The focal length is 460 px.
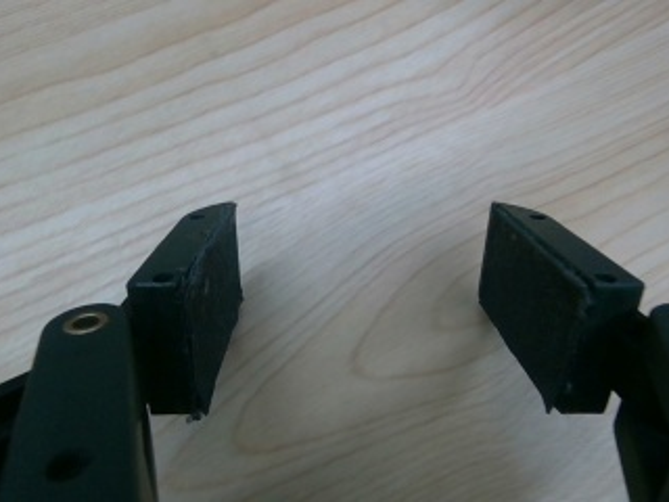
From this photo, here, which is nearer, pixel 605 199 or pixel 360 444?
pixel 360 444

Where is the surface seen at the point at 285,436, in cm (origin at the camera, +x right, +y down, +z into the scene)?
(-1.1, 4.0, 9.9)

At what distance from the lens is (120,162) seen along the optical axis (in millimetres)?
124

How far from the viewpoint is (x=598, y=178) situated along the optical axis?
127 millimetres

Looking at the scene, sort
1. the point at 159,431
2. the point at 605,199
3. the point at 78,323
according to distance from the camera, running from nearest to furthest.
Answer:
the point at 78,323, the point at 159,431, the point at 605,199

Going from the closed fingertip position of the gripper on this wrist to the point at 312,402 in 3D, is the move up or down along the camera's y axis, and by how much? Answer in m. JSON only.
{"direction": "down", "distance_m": 0.039}

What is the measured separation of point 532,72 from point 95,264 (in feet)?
0.448

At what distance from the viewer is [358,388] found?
0.339ft

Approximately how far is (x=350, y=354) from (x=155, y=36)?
11.5cm

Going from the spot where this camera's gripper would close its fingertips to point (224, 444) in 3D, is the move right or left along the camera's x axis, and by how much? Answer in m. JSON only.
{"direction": "left", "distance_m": 0.027}

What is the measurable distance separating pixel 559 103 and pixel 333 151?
0.069 meters

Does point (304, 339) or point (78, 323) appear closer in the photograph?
point (78, 323)

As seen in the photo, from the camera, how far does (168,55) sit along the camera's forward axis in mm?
139

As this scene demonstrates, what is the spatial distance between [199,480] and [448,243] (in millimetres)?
80

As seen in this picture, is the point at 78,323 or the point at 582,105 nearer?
the point at 78,323

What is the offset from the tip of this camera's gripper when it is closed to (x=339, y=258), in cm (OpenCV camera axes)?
(-0.2, 0.6, 0.7)

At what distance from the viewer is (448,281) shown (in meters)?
0.114

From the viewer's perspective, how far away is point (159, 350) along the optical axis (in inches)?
2.80

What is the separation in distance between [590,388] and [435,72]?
0.335ft

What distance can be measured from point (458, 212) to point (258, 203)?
5.3cm

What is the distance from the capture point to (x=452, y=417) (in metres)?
0.102

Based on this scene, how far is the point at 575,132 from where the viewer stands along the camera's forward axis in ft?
0.430

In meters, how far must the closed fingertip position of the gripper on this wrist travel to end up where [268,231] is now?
0.023

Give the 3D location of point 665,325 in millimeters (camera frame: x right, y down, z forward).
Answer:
(49, 11, 66)

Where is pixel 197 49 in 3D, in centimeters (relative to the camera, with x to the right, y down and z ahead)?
(-4.3, -6.3, 14.0)

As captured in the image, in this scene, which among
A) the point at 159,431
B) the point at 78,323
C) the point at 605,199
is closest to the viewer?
the point at 78,323

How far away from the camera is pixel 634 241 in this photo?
120mm
